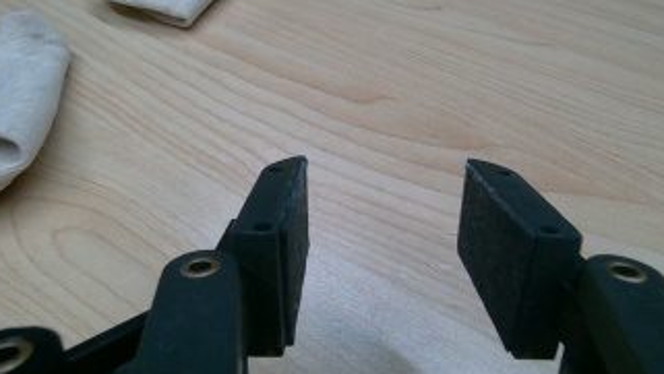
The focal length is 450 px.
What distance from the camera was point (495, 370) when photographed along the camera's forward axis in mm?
124

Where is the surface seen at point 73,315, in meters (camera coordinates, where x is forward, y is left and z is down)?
(0.130, 0.073, 0.036)

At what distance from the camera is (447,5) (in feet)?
0.871

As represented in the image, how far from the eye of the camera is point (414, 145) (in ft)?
0.599

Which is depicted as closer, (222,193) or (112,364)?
(112,364)

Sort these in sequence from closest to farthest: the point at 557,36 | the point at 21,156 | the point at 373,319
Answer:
the point at 373,319, the point at 21,156, the point at 557,36

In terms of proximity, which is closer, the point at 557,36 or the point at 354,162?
the point at 354,162

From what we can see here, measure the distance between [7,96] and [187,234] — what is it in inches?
3.77

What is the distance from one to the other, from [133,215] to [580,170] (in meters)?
0.170

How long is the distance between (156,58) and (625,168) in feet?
0.699

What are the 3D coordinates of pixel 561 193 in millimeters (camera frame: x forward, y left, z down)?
(169, -88, 2)

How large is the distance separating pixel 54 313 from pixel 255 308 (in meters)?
0.086

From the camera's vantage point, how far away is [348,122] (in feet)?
0.622

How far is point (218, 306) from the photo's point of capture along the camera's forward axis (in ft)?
0.202

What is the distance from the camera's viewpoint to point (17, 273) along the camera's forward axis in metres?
0.138

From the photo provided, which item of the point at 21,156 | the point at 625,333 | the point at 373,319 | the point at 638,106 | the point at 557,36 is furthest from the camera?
the point at 557,36

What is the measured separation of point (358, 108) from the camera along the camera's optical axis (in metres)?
0.196

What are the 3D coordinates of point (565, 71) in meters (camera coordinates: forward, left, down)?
(0.226, -0.121, -0.060)

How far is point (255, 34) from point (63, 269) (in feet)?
0.478

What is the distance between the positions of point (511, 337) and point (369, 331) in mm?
58

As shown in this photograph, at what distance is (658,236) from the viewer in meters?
0.157

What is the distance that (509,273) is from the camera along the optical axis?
0.078 metres

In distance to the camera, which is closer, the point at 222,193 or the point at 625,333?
the point at 625,333
